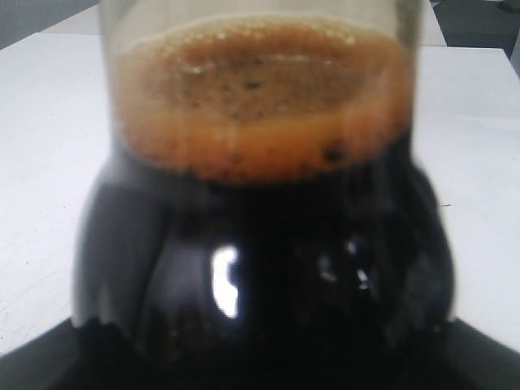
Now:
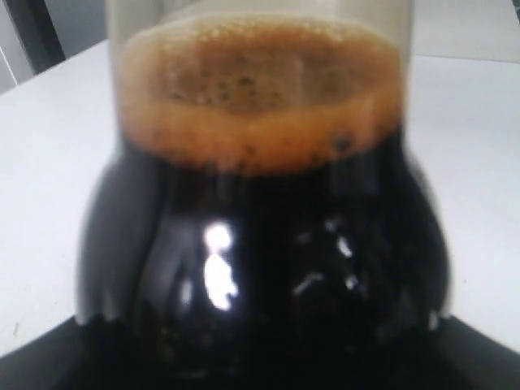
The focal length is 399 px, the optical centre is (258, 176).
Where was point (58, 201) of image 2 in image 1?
out of view
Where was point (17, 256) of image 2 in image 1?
out of view
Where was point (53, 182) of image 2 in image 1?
out of view
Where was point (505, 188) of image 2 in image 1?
[420, 151]
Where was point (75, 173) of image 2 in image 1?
out of view
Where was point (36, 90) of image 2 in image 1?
out of view
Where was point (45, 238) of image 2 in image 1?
out of view
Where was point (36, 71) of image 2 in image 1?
out of view
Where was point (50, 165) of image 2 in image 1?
out of view
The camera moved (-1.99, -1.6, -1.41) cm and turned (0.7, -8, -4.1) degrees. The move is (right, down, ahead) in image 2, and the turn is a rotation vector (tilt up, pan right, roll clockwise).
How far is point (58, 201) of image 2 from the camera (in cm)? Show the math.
In image 1: out of view, so can't triangulate
Depth ~ 40.0 cm
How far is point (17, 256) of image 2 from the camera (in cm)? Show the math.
In image 1: out of view, so can't triangulate
Depth ~ 34.3 cm
